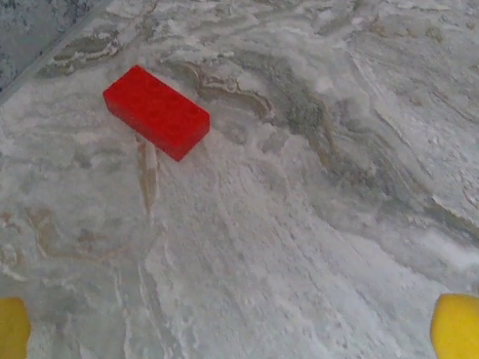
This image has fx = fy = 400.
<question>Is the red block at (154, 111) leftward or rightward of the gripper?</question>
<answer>left</answer>
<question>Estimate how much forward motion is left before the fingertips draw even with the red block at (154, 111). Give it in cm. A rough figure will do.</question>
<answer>17</answer>
